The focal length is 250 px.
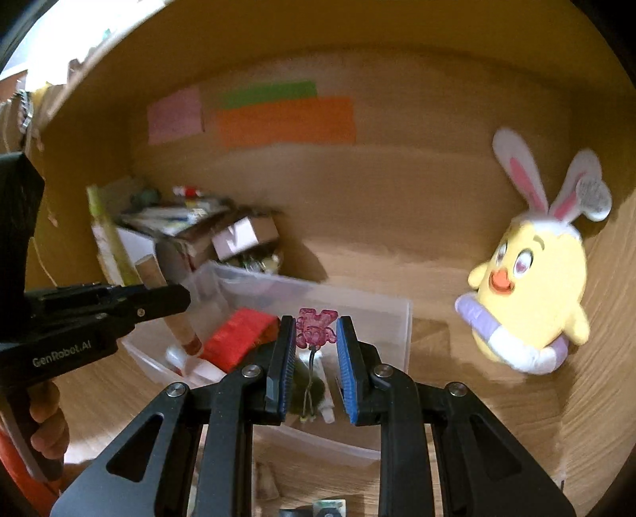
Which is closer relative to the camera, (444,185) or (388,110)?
(388,110)

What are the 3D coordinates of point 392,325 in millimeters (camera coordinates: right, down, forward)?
(88, 68, 257)

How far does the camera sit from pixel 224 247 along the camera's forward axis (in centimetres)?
33.0

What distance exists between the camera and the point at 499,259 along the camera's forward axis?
22.1 centimetres

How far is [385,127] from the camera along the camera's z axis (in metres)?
0.259

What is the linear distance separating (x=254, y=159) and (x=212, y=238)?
0.132m

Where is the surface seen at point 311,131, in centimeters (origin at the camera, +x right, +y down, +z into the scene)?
(-0.2, -17.3, 28.8)

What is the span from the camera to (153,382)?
228mm

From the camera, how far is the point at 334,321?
0.430ft

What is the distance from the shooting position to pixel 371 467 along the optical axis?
0.513 ft

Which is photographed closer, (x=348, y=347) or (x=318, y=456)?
(x=348, y=347)

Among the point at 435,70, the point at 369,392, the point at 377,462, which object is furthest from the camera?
the point at 435,70

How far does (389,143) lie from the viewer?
26.8cm

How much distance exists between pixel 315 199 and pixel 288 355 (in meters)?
0.279

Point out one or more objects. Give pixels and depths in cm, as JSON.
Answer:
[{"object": "pink translucent charm", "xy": [317, 328], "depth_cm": 12.1}]

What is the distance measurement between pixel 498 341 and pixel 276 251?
30.6 centimetres

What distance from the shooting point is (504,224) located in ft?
0.861

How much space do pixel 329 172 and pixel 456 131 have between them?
7.02 inches
